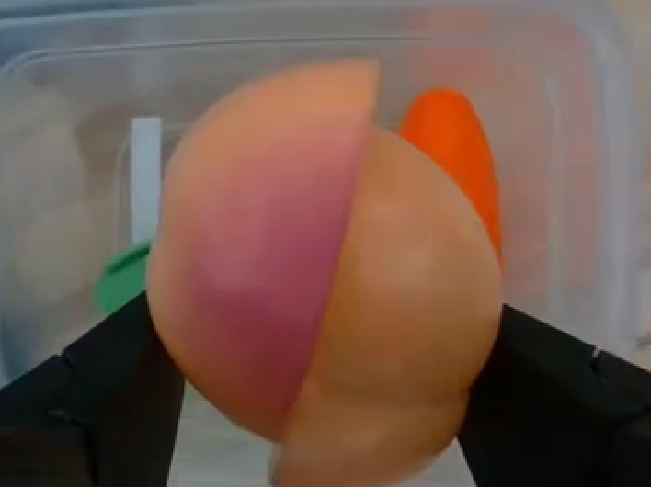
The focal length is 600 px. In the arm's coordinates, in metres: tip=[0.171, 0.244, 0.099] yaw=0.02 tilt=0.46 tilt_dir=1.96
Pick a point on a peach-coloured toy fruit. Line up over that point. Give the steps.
Peach-coloured toy fruit: pixel (322, 278)
Spot straight below the gripper: (310, 311)
Offset right in the image ~ 0.005 m
Offset up in the image ~ 0.007 m
Image right, in the arm's axes = (cos(yaw), sin(yaw)) = (cos(0.02), sin(0.02)) = (1.000, 0.020)
Image up, in the arm's axes = (-sin(yaw), cos(yaw)) = (-0.020, 1.000)
Move = offset right * image right + offset up * image up = 0.005 * (1.000, 0.020) + 0.007 * (-0.020, 1.000) = (0.005, 0.007) m
Goal = tip + move = (0.171, 0.244) + (0.005, 0.007) = (0.176, 0.251) m
Distance to move = sqrt(0.005**2 + 0.007**2) = 0.009 m
Lined up before moving (within 0.02 m)? 0.009 < 0.02, so yes
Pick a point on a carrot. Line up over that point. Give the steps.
Carrot: pixel (442, 127)
Spot straight below the gripper: (310, 311)
Offset right in the image ~ 0.035 m
Offset up in the image ~ 0.050 m
Image right, in the arm's axes = (cos(yaw), sin(yaw)) = (cos(0.02), sin(0.02)) = (1.000, 0.020)
Image up, in the arm's axes = (-sin(yaw), cos(yaw)) = (-0.020, 1.000)
Move = offset right * image right + offset up * image up = 0.035 * (1.000, 0.020) + 0.050 * (-0.020, 1.000) = (0.034, 0.051) m
Goal = tip + move = (0.171, 0.244) + (0.034, 0.051) = (0.205, 0.295) m
Distance to move = sqrt(0.034**2 + 0.051**2) = 0.061 m
Lined up before moving (within 0.02 m)? 0.061 >= 0.02, so no
